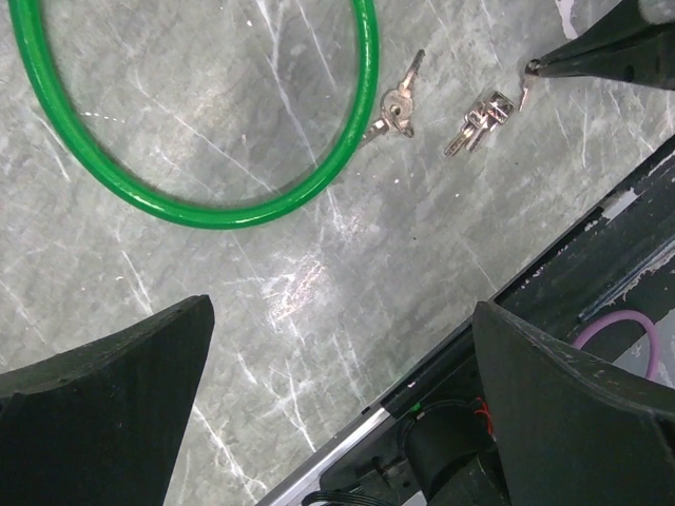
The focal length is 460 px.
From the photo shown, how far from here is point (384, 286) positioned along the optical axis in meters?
0.318

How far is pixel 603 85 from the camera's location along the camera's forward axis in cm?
30.0

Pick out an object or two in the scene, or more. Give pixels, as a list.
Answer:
- green cable (201,219)

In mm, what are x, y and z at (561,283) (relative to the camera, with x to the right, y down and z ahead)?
(173, 23, 341)

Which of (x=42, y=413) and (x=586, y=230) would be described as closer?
(x=42, y=413)

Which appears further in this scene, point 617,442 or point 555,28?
point 555,28

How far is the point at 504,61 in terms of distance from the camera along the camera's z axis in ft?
0.933

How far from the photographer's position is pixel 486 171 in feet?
1.001

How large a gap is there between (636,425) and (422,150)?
0.251 m

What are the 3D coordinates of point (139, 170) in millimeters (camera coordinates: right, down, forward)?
(-114, -48, 270)

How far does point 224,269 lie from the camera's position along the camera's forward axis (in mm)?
296

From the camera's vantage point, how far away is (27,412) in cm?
7.0

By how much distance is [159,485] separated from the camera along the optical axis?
11.5cm

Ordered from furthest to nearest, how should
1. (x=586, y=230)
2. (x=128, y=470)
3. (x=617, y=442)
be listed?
(x=586, y=230), (x=128, y=470), (x=617, y=442)

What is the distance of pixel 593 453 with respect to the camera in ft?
0.234

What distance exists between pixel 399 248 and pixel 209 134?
0.462ft

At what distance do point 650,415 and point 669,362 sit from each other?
0.415 meters

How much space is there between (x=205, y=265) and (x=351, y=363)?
126 millimetres
